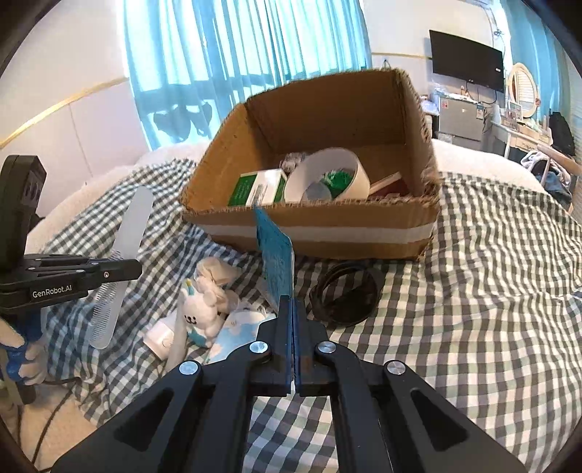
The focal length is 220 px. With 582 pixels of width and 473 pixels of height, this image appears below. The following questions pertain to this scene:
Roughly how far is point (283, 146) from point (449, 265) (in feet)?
1.144

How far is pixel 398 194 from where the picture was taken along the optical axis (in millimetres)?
201

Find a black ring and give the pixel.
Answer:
[344, 295]

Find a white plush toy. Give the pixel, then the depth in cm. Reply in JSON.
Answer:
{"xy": [201, 313], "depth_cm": 21.3}

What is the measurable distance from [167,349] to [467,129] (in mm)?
2002

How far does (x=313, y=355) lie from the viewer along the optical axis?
0.076 meters

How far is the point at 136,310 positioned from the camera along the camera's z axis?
0.258 m

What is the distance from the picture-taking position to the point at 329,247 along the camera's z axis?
0.243 metres

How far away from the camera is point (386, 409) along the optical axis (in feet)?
0.175

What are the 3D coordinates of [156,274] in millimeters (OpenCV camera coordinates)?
(-222, 50, 319)

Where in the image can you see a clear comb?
(130, 235)

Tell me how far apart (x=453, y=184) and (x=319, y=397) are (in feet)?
1.093

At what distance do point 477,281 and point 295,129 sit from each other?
358 mm

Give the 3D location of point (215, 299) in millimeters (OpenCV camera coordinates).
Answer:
(-80, 59, 222)

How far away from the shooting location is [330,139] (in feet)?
1.197

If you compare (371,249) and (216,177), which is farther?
(216,177)

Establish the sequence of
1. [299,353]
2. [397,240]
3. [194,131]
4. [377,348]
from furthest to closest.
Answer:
[194,131] → [397,240] → [377,348] → [299,353]

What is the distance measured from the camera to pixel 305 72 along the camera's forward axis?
1746mm

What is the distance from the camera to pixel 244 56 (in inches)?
52.25

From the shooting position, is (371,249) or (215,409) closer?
(215,409)
